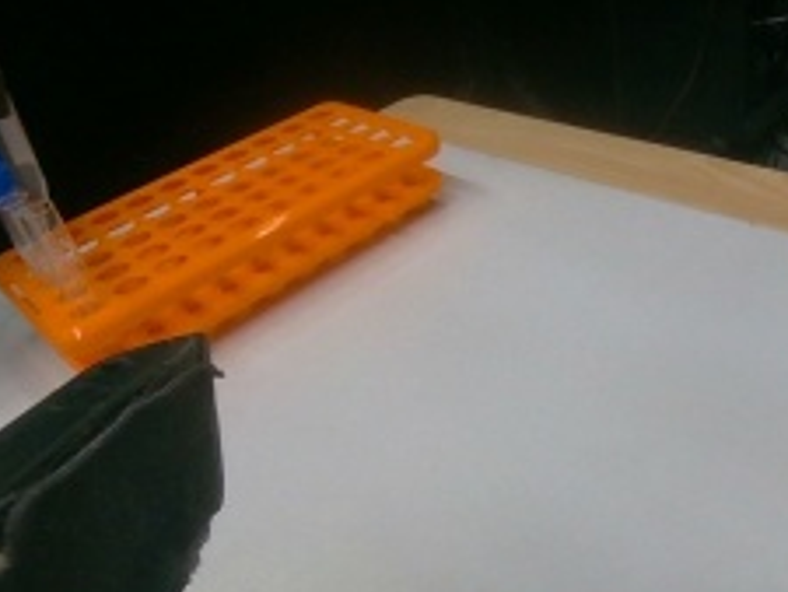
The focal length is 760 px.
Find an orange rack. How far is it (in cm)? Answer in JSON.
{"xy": [194, 250], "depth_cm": 39.9}
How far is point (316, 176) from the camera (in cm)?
44.5
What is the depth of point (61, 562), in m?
0.061
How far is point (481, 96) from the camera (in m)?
1.659
